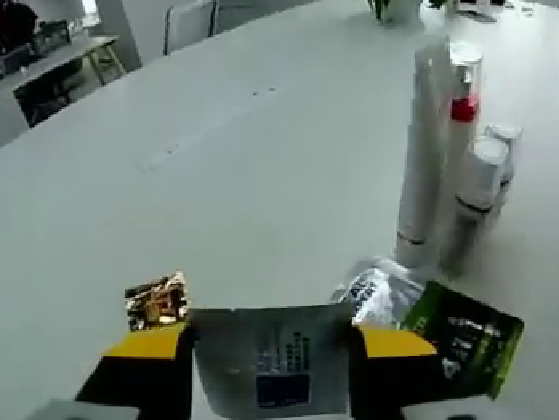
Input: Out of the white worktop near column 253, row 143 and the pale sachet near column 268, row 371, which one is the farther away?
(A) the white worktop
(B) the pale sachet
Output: (A) the white worktop
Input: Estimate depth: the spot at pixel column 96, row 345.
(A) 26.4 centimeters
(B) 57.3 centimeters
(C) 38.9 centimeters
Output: (A) 26.4 centimeters
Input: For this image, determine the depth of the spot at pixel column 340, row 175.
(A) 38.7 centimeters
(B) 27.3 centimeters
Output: (A) 38.7 centimeters
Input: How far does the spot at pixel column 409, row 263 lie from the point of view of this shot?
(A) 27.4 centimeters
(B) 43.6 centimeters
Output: (A) 27.4 centimeters
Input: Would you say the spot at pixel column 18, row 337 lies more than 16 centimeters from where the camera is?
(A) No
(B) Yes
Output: (B) Yes
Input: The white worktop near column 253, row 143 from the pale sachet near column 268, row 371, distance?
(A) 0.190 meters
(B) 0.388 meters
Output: (B) 0.388 meters
